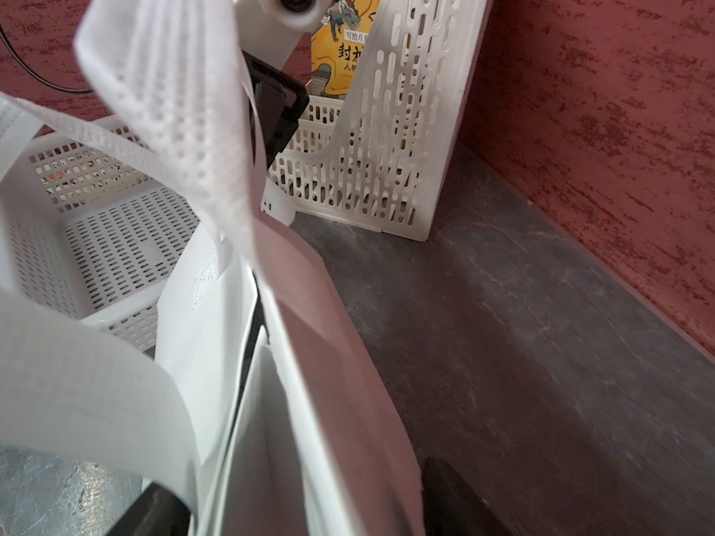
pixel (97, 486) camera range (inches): 10.9
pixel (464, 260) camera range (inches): 19.4
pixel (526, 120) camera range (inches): 23.5
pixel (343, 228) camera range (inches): 20.5
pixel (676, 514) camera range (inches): 12.5
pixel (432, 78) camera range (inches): 14.9
